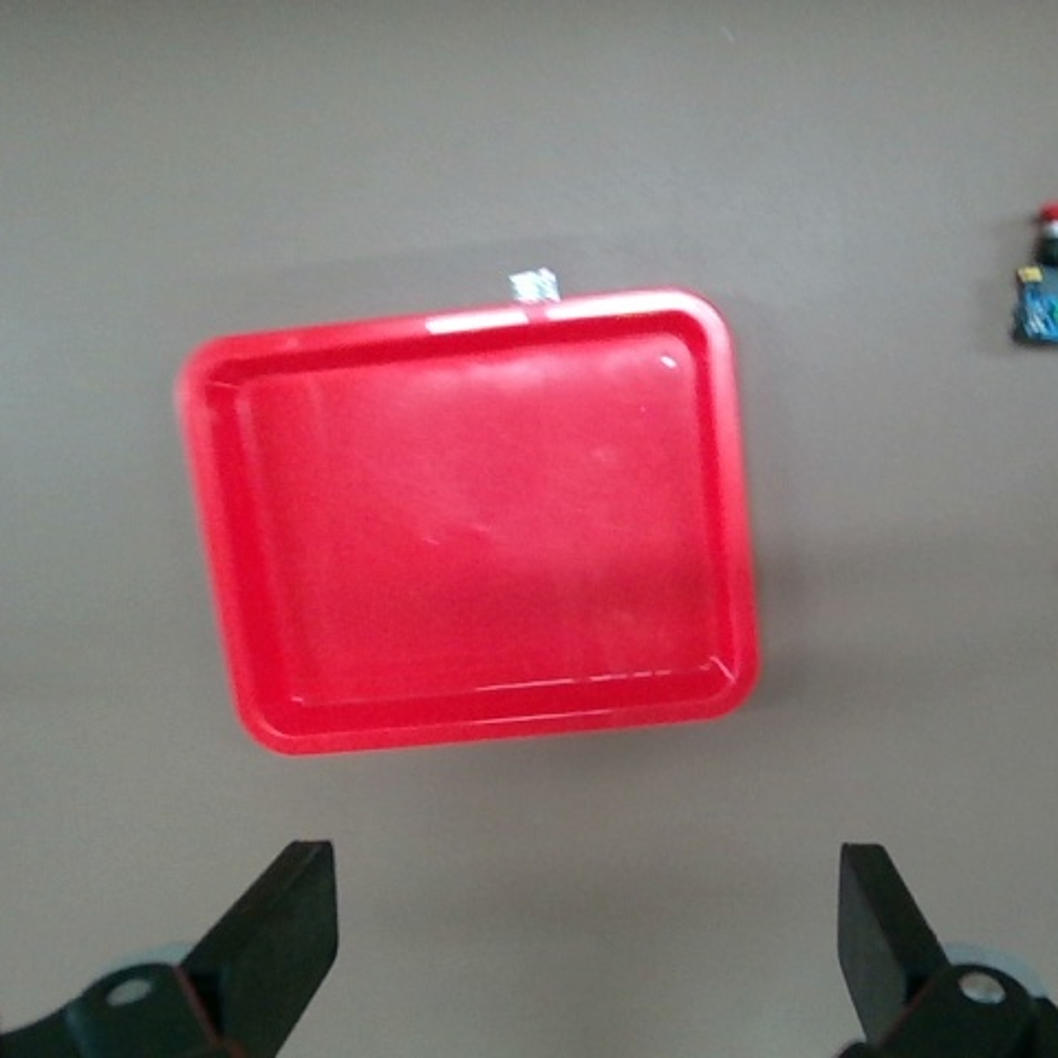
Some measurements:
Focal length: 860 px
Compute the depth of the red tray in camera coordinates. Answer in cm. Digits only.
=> 54.7
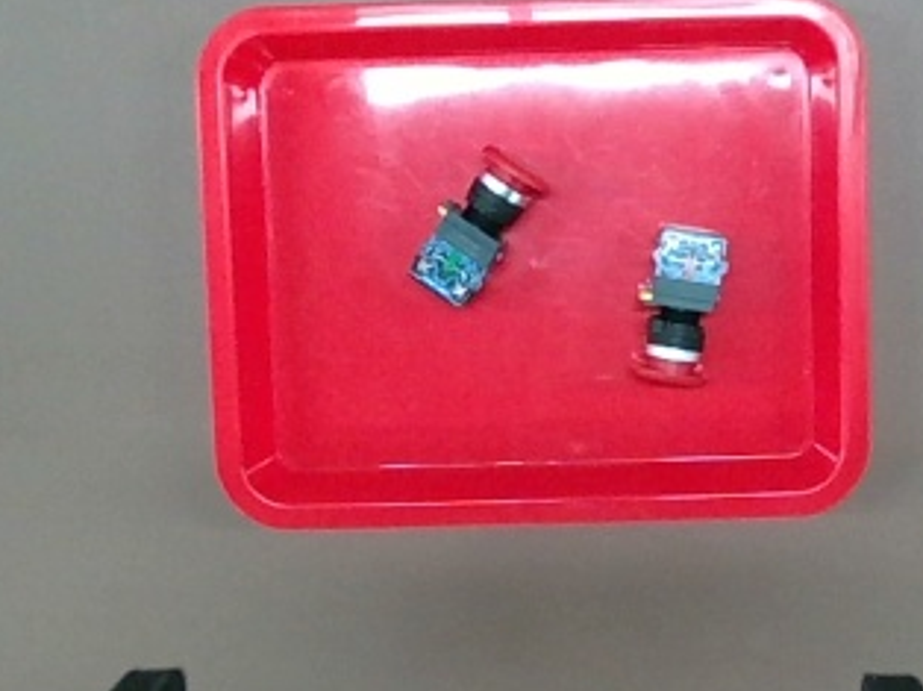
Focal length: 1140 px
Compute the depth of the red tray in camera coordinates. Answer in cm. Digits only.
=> 60.5
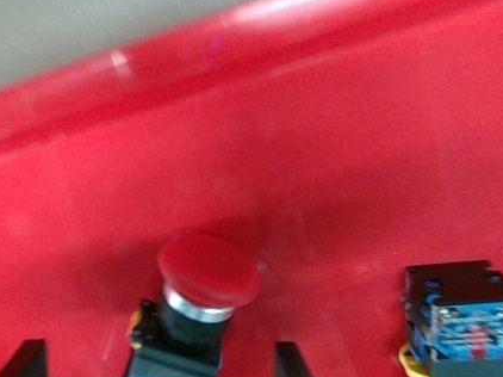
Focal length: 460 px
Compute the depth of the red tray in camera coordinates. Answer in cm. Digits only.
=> 16.5
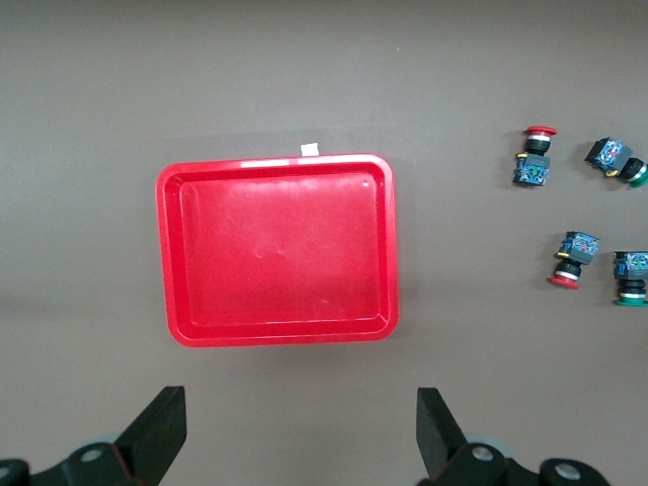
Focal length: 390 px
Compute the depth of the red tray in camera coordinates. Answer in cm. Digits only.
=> 57.7
